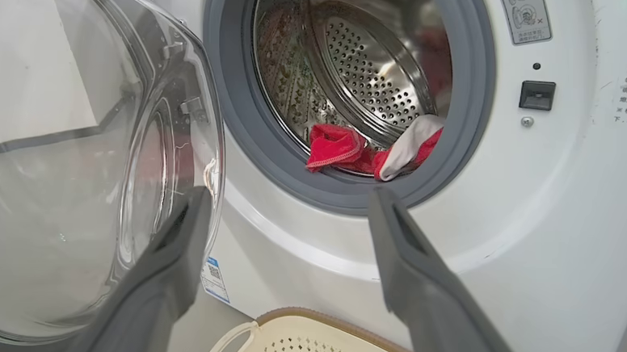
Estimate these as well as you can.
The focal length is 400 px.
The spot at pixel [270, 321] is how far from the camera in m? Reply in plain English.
The distance from the camera to the spot at pixel [270, 321] is 0.574 metres.

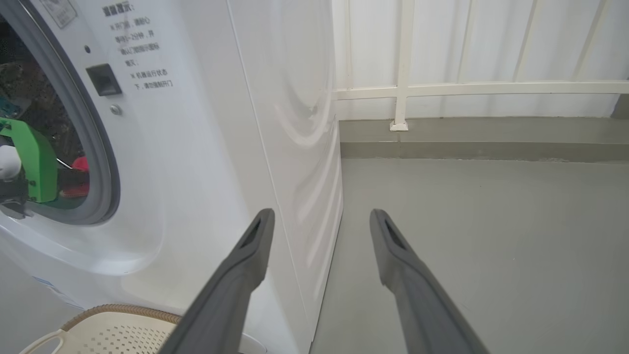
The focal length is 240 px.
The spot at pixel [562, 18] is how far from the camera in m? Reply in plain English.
The distance from the camera to the spot at pixel [562, 18] is 0.797 metres.

